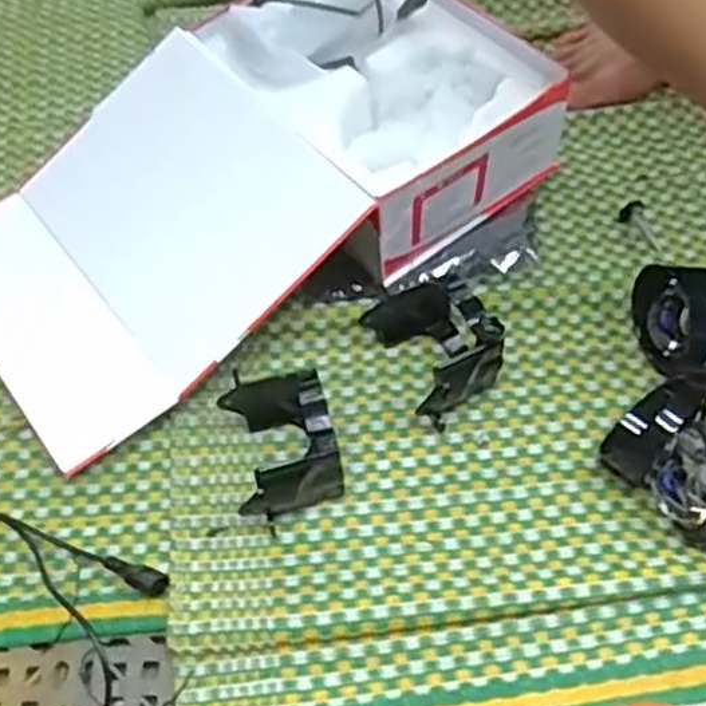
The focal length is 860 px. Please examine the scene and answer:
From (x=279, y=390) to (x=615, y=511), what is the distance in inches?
10.16

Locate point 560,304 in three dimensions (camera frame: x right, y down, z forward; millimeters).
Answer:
(169, -39, 708)

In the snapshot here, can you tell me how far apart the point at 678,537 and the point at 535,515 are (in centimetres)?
9.7

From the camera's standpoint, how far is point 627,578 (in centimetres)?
56.7

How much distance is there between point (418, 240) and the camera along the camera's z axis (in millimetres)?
723

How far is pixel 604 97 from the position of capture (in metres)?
0.849

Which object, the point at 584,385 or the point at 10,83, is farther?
the point at 10,83

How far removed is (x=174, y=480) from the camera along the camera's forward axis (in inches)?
25.01

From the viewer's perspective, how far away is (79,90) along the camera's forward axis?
883 millimetres

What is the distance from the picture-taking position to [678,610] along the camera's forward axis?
0.571m

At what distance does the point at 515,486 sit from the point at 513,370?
10.2cm

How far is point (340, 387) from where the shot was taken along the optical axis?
2.214 feet

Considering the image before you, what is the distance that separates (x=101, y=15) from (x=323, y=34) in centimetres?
30.6

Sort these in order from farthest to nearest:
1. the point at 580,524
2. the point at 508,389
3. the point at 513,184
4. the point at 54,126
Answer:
the point at 54,126, the point at 513,184, the point at 508,389, the point at 580,524

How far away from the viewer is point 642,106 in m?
0.844

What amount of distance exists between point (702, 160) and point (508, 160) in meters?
0.210

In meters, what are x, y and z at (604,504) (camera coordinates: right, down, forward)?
(0.179, 0.108, 0.613)

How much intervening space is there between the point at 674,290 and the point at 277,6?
0.423 m

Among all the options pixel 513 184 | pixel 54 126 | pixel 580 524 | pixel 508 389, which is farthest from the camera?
pixel 54 126

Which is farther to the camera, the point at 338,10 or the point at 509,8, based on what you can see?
the point at 509,8

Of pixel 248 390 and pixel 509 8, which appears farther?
pixel 509 8

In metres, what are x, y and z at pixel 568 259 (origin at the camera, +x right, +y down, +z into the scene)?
(0.182, -0.079, 0.739)

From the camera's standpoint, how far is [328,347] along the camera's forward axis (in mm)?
697
